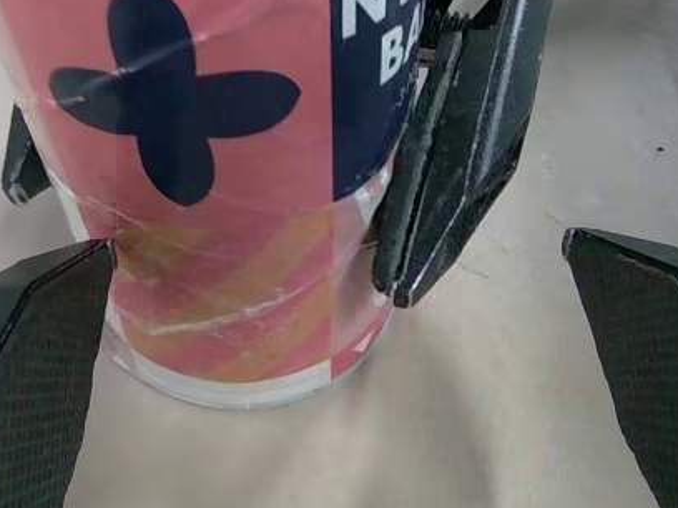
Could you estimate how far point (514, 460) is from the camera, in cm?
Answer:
11.9
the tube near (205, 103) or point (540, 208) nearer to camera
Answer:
tube near (205, 103)
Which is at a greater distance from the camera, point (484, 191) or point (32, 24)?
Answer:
point (484, 191)
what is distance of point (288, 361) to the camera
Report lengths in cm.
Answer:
11.7
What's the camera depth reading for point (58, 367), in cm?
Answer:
7.8
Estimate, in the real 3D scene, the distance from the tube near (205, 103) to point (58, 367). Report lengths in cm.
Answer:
3.6
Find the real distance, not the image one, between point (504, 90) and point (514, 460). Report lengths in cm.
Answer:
6.5
